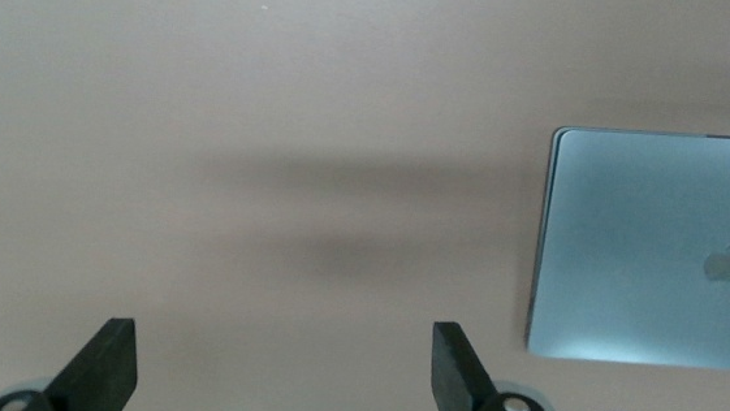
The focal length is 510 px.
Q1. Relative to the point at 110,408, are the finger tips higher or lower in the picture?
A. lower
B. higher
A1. B

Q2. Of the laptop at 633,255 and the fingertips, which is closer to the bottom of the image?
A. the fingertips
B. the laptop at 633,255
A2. A

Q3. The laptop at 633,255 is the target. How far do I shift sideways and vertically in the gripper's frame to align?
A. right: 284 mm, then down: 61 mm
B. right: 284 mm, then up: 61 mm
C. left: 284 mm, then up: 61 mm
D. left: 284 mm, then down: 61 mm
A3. A

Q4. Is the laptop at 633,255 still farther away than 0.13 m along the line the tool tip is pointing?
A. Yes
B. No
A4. A

